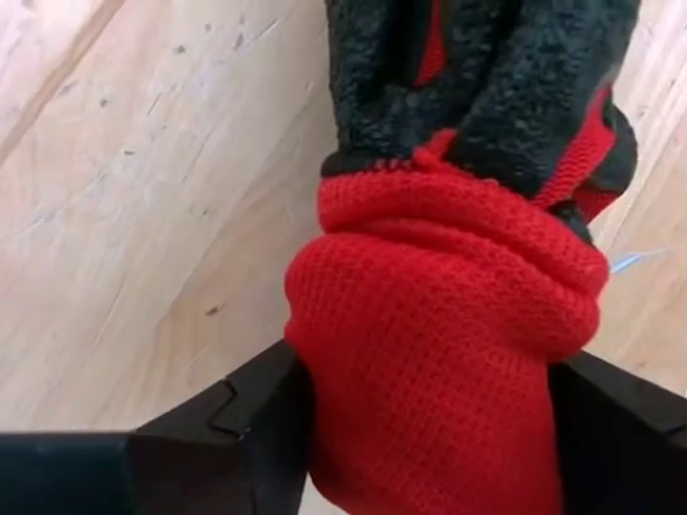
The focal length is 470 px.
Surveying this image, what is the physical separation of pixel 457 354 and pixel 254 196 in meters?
0.072

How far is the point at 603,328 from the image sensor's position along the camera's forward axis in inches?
5.30

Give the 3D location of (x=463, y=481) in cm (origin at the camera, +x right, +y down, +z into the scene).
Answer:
(1.9, 3.5, 7.0)

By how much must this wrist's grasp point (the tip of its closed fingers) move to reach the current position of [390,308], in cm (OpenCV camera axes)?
(-0.9, -1.1, -4.0)

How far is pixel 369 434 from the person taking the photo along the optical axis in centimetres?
7.4

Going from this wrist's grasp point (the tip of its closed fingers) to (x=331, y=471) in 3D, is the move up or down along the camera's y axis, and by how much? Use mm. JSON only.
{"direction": "down", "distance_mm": 19}

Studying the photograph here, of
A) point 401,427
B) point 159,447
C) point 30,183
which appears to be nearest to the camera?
point 159,447

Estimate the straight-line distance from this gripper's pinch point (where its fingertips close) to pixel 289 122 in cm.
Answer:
6.3

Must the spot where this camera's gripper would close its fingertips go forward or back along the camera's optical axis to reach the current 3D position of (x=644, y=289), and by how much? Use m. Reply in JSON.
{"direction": "forward", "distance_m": 0.029}

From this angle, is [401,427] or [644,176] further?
[644,176]

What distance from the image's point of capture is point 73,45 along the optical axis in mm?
114

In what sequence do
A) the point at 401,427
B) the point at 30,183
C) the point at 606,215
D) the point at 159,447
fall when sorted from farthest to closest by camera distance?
the point at 606,215
the point at 30,183
the point at 401,427
the point at 159,447

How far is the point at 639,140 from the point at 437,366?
117 mm

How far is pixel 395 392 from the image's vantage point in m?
0.071

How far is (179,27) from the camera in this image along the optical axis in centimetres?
11.7

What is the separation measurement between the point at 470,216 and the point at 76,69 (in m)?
0.103

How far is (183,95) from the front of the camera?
117 mm

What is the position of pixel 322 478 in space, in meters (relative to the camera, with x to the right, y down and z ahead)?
(-0.004, 0.040, 0.083)

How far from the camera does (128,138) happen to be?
0.115 metres

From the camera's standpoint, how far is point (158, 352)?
0.379 ft

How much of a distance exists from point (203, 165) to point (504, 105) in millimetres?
77

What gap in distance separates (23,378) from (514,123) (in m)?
0.120

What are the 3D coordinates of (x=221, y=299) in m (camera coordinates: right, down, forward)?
(-0.031, 0.011, 0.118)

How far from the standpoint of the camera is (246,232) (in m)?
0.119

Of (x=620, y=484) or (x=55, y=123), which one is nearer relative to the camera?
(x=620, y=484)

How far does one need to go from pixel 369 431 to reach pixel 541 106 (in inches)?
2.28

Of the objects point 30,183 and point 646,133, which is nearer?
point 30,183
